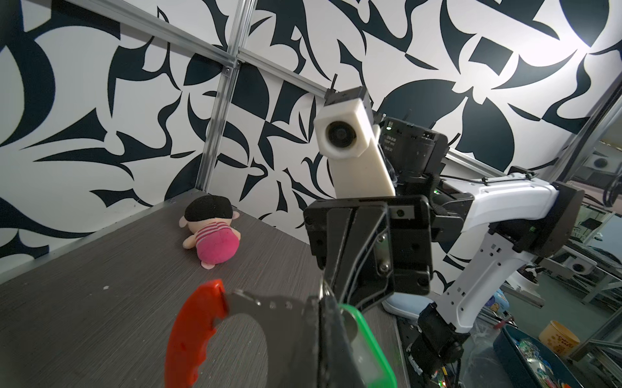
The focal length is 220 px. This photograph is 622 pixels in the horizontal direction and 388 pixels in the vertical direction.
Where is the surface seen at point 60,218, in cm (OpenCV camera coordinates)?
(-48.6, 5.8, 40.9)

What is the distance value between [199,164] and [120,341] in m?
0.538

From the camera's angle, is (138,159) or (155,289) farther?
(138,159)

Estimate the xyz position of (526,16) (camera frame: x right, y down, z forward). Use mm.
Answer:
(543, -416, 566)

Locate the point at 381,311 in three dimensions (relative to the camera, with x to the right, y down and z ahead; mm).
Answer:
(175, 328, 604)

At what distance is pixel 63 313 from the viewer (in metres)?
0.328

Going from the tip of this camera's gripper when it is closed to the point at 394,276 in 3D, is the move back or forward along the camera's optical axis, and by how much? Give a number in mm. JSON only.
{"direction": "forward", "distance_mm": 73}

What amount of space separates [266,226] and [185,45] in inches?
20.03

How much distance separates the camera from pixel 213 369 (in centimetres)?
6.1

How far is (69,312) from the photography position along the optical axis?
33.3cm

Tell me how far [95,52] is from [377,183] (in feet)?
1.656

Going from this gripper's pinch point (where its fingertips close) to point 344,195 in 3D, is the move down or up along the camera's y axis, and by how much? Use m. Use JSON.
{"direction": "up", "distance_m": 0.043}

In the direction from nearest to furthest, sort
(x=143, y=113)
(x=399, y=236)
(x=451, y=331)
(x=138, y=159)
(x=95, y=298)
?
(x=399, y=236)
(x=95, y=298)
(x=451, y=331)
(x=143, y=113)
(x=138, y=159)

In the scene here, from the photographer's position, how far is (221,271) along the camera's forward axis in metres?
0.510

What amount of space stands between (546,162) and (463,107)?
29.6cm

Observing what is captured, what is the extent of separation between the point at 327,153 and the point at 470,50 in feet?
2.267

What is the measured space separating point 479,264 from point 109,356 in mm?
622

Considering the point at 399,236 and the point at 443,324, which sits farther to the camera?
the point at 443,324

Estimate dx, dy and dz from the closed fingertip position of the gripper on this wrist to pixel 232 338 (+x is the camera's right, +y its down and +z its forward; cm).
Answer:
(-2.8, -0.3, -2.2)

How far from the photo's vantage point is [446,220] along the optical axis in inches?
9.56

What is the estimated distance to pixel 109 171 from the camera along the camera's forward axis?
467mm

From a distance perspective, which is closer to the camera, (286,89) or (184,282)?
(184,282)

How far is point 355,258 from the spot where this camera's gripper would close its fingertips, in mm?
42

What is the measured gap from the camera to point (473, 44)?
1.961 ft

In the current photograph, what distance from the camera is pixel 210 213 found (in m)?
0.547

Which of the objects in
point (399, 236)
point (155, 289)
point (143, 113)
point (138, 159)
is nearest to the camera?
point (399, 236)

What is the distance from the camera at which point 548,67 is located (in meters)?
0.589
